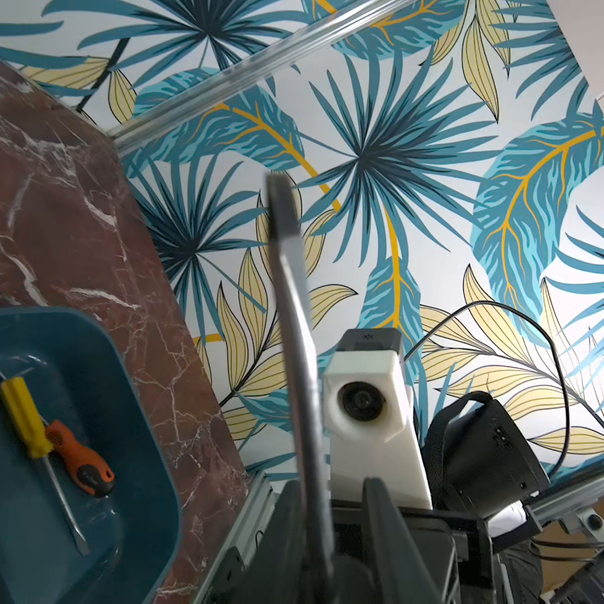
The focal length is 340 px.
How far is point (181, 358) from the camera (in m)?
0.605
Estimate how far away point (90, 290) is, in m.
0.453
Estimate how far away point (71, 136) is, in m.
0.551
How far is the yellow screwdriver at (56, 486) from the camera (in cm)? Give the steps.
Physical size ≈ 16.2 cm
Opposite edges: (7, 379), (88, 553)
Size in the image = sqrt((88 - 7)^2 + (553 - 379)^2) = 192 px
Depth = focal length * physical size / size in the image = 340 * 16.2 / 192 = 28.7 cm
